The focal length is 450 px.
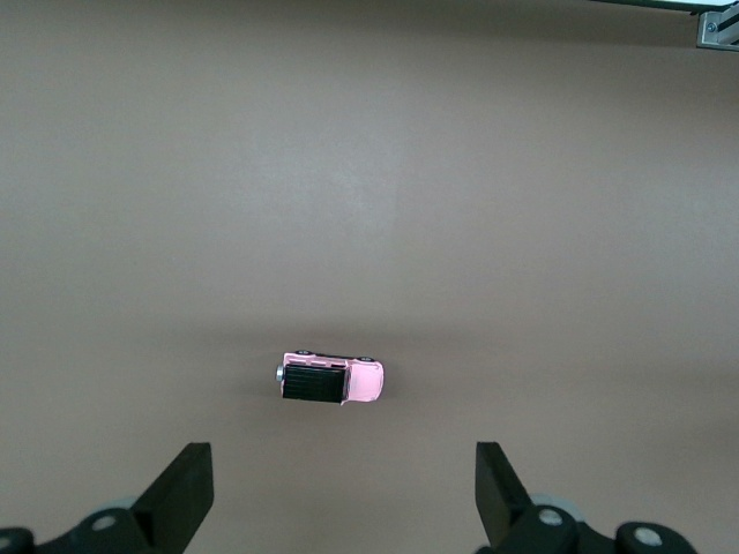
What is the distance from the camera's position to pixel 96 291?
553 mm

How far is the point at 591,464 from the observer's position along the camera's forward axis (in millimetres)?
623

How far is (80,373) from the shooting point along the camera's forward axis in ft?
1.83

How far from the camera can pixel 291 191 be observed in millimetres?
563

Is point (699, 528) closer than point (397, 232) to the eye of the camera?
No

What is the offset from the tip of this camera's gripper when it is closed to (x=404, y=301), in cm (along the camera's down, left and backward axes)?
(-3.6, -5.2, -42.1)

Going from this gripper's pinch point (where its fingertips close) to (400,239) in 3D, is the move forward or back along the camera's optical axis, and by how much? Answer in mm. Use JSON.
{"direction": "forward", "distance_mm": 415}

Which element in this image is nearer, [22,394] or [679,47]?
[22,394]

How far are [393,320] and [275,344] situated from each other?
0.15 metres

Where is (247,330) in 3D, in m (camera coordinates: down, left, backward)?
(0.062, 0.160, -0.572)

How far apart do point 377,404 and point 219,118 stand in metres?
0.41

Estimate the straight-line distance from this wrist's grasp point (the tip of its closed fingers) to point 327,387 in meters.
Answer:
0.37

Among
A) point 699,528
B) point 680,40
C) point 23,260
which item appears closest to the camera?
point 23,260

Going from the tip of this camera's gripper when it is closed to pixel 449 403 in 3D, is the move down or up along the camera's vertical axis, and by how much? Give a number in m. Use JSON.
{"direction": "down", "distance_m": 0.101}

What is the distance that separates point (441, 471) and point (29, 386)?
541mm

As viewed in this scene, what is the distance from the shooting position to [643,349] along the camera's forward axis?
61.7cm

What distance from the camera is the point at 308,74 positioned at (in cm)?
55.4

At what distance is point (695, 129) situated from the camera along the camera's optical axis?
1.968 ft

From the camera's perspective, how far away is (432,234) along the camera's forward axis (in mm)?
582

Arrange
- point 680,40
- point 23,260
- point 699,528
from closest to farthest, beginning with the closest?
point 23,260
point 680,40
point 699,528

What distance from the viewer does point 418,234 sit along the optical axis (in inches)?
22.83

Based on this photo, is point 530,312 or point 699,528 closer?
point 530,312

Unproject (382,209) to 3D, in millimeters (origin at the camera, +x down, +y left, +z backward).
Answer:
(-93, -12, -574)

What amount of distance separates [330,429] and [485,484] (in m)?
0.48

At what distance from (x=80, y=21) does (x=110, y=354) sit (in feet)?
1.32

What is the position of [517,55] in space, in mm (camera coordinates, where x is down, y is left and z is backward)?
(-292, -187, -573)

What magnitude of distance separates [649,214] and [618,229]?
0.05 meters
